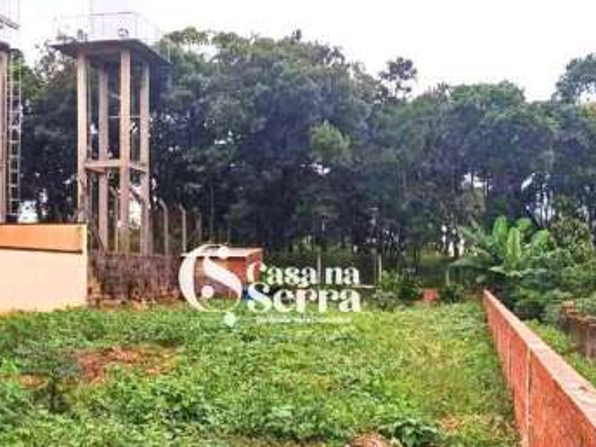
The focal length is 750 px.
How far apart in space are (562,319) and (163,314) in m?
7.19

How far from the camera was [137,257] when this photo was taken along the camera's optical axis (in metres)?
17.6

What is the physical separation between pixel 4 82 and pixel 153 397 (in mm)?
16974

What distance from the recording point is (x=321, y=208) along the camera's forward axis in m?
26.7

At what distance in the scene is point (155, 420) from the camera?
5.53 meters

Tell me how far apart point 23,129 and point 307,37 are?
1093cm

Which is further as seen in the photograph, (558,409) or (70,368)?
(70,368)

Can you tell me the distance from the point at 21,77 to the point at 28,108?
1147 mm

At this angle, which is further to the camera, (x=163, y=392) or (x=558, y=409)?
(x=163, y=392)

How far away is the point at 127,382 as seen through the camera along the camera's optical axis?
665 cm

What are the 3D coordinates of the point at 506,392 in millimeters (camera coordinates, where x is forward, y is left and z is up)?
(6968, -1941, -1574)

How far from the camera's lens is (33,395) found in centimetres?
583

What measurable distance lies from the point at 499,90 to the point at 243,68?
28.7ft

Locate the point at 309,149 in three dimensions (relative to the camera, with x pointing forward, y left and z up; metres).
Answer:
(26.21, -0.37, 2.51)

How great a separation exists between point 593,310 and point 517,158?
13.7 m

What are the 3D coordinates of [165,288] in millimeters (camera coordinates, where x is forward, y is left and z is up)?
(18384, 3276, -1607)

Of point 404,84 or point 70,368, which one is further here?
point 404,84

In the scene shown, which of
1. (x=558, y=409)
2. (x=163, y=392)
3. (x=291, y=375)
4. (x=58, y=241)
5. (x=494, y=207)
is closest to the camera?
(x=558, y=409)

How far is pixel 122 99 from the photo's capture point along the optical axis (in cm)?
2042

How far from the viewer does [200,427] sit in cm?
555

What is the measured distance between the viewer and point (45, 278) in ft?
47.8

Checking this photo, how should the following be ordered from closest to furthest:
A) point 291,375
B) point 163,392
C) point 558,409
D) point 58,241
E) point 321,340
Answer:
point 558,409 → point 163,392 → point 291,375 → point 321,340 → point 58,241

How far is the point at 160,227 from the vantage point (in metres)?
23.4
